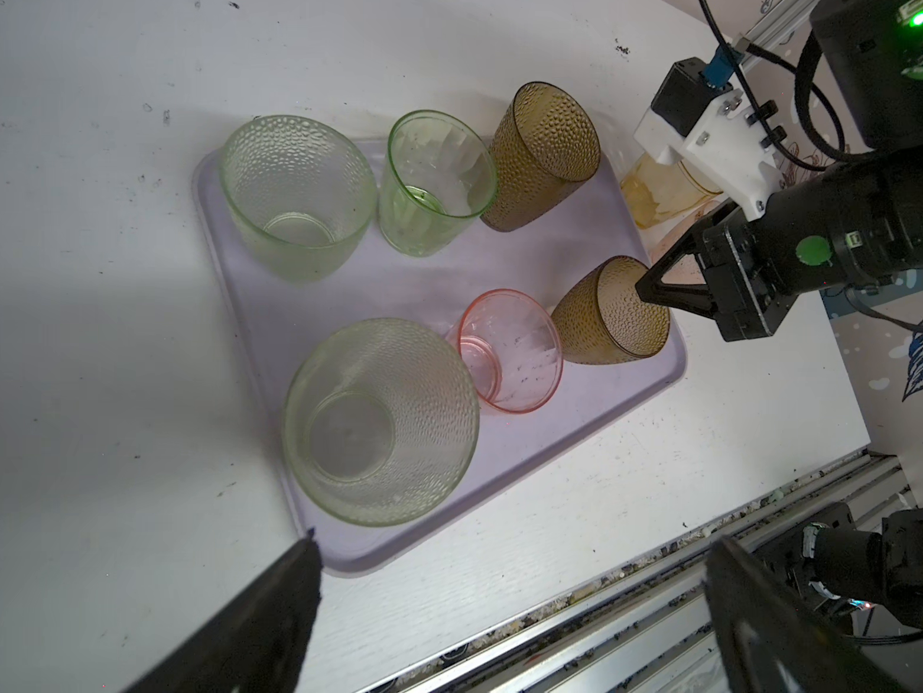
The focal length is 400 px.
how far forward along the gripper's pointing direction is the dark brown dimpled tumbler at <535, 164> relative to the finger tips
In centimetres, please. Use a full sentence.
To be level with the dark brown dimpled tumbler at <535, 164>, the gripper must still advance 22.9 centimetres.
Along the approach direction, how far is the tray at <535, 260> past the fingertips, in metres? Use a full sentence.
The approach depth from the fingertips to the tray at <535, 260> is about 0.301 metres.
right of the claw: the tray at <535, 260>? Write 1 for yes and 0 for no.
1
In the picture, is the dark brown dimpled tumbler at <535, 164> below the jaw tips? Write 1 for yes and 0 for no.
0.
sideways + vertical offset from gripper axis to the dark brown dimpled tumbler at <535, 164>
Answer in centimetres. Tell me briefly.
Move 2.0 centimetres right and 5.9 centimetres up.
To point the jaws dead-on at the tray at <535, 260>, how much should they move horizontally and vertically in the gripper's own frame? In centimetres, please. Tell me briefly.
The gripper should go 2.6 centimetres right and 2.6 centimetres down.
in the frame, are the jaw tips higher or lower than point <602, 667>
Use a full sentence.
In the frame, the jaw tips appear higher than point <602, 667>.
